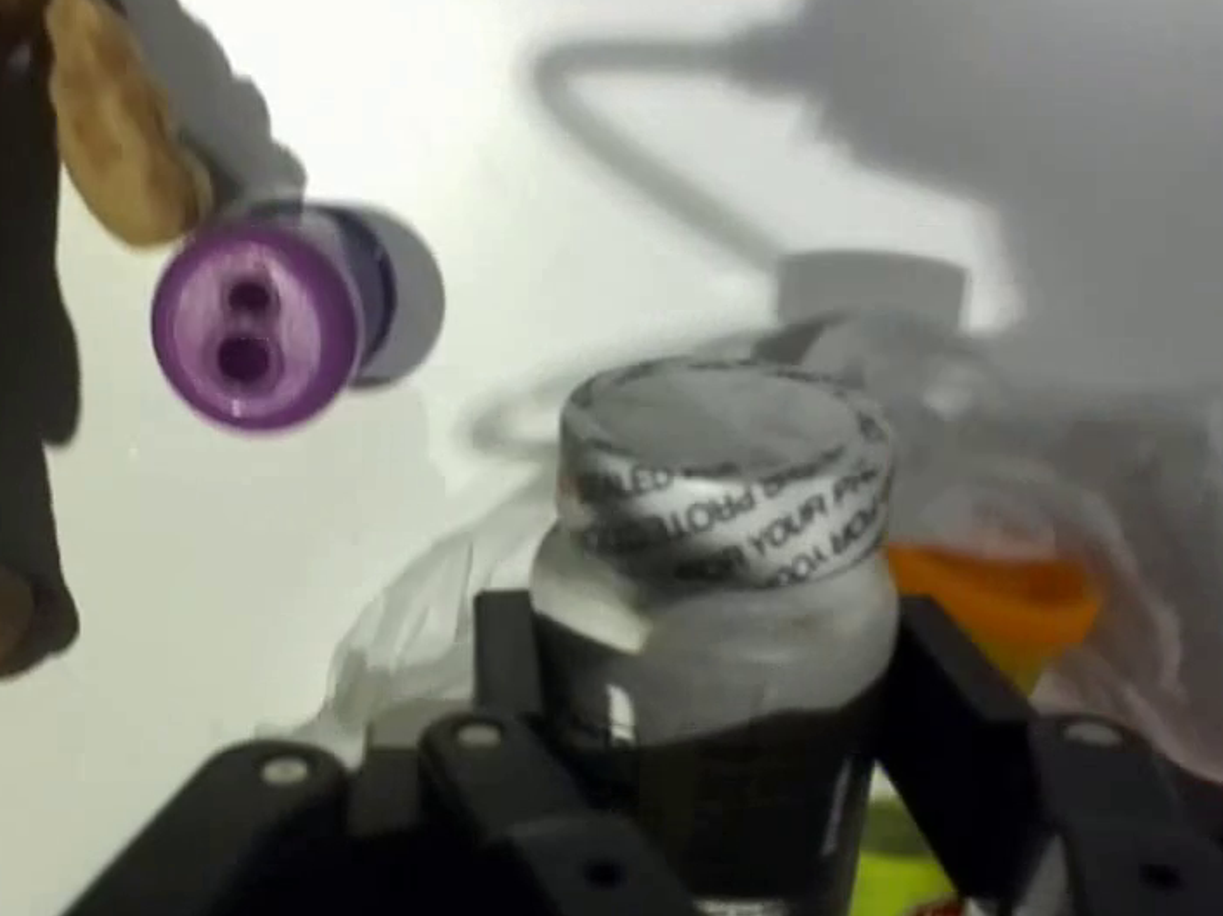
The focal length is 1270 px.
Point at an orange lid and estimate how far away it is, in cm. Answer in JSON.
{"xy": [1015, 599], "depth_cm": 28.1}
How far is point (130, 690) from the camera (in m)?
0.365
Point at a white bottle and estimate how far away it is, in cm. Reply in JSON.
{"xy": [707, 582], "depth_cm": 14.6}
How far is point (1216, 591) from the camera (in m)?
0.289
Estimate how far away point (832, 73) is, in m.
0.294
